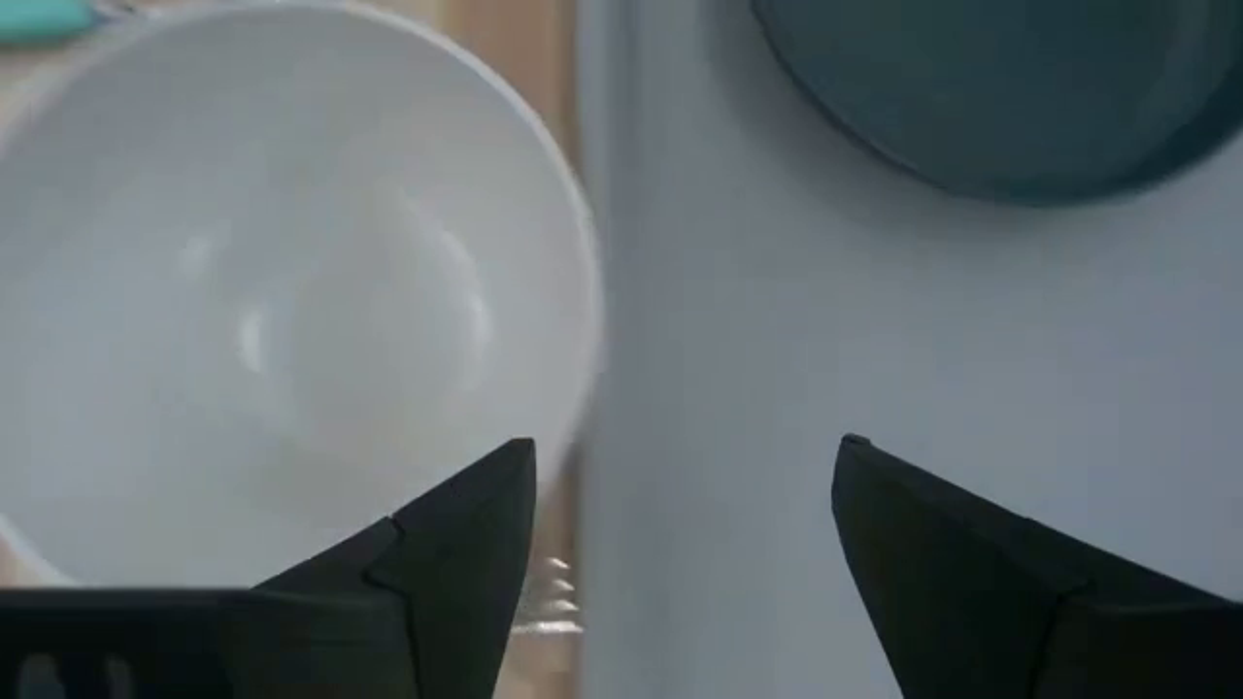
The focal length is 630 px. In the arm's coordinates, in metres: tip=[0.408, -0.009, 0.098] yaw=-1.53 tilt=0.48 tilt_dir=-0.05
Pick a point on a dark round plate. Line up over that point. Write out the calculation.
Dark round plate: at (1038, 99)
Spot straight below the gripper: (642, 446)
Gap right in the image: about 0.143 m
Gap up in the image: about 0.123 m
Image right, in the arm's axes = (cos(yaw), sin(yaw)) = (cos(-1.53), sin(-1.53)) = (0.041, -0.999)
Image up, in the arm's axes = (-sin(yaw), cos(yaw)) = (0.999, 0.041)
Move = gap right * image right + gap up * image up = 0.143 * (0.041, -0.999) + 0.123 * (0.999, 0.041) = (0.129, -0.138) m
Goal = tip + move = (0.408, -0.009) + (0.129, -0.138) = (0.537, -0.147) m
Distance to move = sqrt(0.129^2 + (-0.138)^2) = 0.189 m
Already lined up (within 0.02 m)? 0.189 >= 0.02, so no
